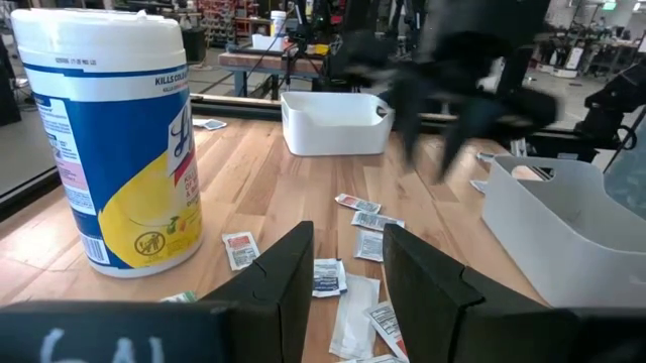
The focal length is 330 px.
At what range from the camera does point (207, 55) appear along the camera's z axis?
4127 mm

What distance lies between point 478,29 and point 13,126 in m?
3.323

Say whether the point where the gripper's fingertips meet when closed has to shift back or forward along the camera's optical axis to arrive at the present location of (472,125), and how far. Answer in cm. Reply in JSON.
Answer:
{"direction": "forward", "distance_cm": 16.0}

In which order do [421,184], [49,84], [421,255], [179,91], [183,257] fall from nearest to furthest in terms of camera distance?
[421,255], [49,84], [179,91], [183,257], [421,184]

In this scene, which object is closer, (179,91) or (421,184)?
(179,91)

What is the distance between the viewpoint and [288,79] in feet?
6.109

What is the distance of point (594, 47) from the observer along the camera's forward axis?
400.0 centimetres

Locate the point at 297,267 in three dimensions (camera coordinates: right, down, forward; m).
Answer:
(-0.006, 0.018, 0.072)

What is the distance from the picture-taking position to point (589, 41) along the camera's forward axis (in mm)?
4005

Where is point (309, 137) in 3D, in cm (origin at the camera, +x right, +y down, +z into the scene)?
(-2.8, -8.0, 55.7)

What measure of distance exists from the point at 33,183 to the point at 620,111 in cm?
106.7

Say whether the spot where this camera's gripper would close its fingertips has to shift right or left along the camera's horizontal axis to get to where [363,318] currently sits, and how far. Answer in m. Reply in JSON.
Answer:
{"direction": "right", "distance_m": 0.022}

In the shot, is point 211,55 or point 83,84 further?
point 211,55

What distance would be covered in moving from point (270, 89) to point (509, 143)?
6.663ft

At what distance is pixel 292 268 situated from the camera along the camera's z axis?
0.071 metres

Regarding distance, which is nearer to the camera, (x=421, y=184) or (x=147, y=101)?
(x=147, y=101)

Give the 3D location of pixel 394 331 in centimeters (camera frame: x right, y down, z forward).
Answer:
(5.6, 12.0, 26.7)

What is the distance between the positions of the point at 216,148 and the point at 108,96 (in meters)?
0.358

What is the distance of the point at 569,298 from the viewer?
0.287 m

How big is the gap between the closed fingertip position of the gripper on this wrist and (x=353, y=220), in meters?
0.300

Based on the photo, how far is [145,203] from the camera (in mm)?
269

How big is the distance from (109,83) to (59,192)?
0.933 ft

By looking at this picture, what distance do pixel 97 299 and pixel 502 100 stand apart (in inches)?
15.14

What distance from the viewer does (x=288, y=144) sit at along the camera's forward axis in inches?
23.58

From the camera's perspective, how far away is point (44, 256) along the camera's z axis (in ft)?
1.026

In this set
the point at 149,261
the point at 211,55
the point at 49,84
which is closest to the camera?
the point at 49,84

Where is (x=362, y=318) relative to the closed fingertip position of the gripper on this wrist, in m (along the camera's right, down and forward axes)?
(0.021, 0.094, 0.167)
